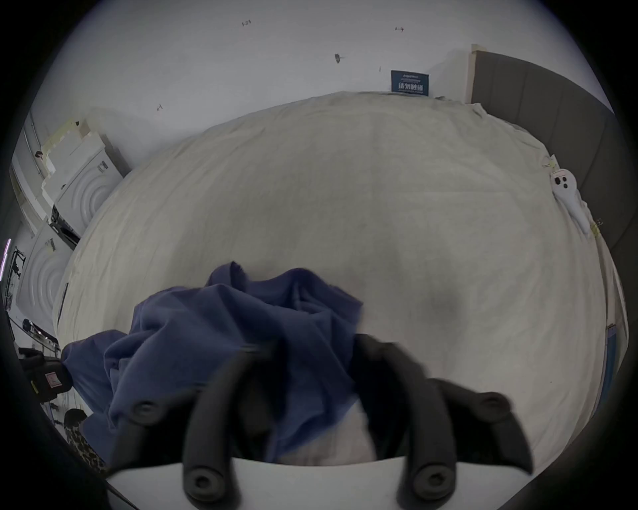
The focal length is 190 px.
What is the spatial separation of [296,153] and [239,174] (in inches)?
3.89

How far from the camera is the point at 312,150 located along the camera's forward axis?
27.1 centimetres

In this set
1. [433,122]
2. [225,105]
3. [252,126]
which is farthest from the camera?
[225,105]

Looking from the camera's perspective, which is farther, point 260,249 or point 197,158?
point 197,158

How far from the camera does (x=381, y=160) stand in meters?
0.23

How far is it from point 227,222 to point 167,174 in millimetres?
408

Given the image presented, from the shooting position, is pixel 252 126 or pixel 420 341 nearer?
pixel 420 341

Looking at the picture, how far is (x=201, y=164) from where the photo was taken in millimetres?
349

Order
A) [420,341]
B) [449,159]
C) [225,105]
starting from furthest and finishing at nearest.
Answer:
[225,105], [449,159], [420,341]

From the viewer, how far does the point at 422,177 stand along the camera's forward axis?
0.20 m

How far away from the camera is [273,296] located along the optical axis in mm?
143

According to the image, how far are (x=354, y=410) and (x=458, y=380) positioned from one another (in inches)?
3.12

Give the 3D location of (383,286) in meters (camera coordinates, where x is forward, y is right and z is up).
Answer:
(0.142, 0.050, -0.025)

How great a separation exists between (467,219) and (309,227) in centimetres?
16.7

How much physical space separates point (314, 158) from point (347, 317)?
22.9 cm

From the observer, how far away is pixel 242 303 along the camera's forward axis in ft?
0.41

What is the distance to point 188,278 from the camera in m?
0.18

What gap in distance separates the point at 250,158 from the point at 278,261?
0.24 metres

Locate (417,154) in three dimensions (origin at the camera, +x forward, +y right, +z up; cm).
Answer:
(22.6, 14.3, 14.8)

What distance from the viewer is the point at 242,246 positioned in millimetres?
187

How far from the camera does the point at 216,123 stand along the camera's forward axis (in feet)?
2.38

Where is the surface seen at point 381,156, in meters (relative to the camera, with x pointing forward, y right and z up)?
(0.234, 0.087, 0.140)

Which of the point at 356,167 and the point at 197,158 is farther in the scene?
the point at 197,158
